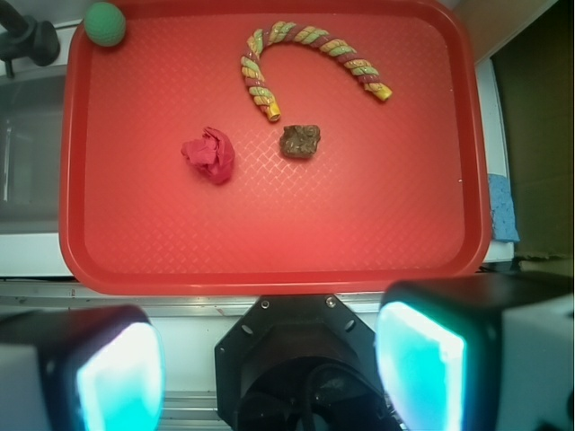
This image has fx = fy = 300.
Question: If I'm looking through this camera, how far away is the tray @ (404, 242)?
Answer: 27.8 cm.

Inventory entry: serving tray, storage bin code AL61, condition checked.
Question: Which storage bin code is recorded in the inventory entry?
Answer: AL61

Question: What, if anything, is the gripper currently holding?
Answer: Nothing.

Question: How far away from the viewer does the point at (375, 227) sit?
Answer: 27.8 cm.

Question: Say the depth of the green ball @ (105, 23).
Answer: 26.2 cm.

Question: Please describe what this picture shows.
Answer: The picture shows a red tray holding a twisted multicoloured rope-like object, a crumpled pinkish-red item and a small brown lump, with a green ball at its upper left corner and a gripper at the bottom of the view.

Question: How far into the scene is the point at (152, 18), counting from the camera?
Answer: 28.9 cm.

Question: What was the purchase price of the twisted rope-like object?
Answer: The price cannot be determined from the photo.

